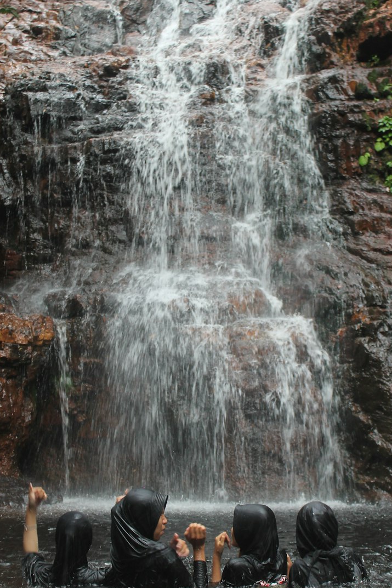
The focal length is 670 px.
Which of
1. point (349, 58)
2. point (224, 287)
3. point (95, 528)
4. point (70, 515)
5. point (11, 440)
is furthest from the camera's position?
point (349, 58)

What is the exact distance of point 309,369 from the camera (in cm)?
1066

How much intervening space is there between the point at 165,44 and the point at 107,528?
13134 mm

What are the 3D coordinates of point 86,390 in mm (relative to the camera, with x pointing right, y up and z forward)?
(-1782, -1586, 10955)

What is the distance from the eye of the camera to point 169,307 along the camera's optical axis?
11.3 m

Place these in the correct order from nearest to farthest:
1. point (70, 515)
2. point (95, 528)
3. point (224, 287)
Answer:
point (70, 515)
point (95, 528)
point (224, 287)

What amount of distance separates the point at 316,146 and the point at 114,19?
7668mm

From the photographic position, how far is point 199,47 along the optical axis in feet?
54.3

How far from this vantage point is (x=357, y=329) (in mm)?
10998

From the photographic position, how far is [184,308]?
37.0 ft

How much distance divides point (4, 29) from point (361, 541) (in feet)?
48.6

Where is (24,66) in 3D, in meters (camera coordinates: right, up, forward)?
(-3.79, 5.05, 15.14)

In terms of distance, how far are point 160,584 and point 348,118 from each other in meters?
10.9

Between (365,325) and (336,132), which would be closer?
(365,325)

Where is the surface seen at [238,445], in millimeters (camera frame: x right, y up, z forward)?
(643, -2284, 10070)

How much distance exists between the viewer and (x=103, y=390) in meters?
10.9

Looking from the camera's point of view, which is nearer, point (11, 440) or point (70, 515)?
point (70, 515)

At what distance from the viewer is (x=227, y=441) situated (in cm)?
1011

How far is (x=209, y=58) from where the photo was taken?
1551cm

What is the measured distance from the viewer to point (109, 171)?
13.6 meters

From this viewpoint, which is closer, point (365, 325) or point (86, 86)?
point (365, 325)

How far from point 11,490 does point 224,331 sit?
4004 mm

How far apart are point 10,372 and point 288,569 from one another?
256 inches
